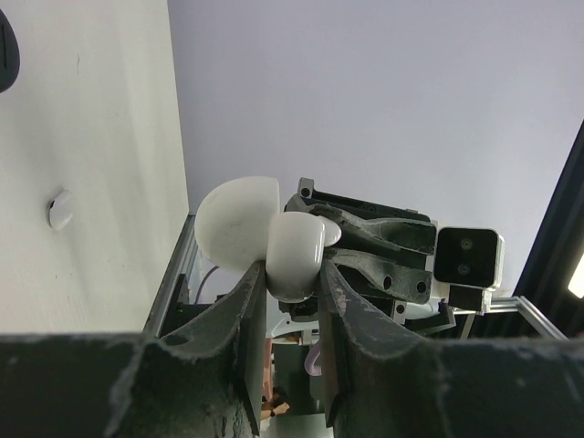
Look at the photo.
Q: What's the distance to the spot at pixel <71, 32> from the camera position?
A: Estimated at 10.9 in.
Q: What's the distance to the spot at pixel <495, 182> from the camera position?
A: Estimated at 33.9 in.
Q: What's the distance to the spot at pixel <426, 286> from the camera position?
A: Estimated at 9.1 in.
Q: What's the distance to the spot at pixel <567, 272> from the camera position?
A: Estimated at 82.3 in.
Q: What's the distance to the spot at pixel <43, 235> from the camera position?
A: Estimated at 9.4 in.
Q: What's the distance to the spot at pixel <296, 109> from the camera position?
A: Estimated at 29.3 in.
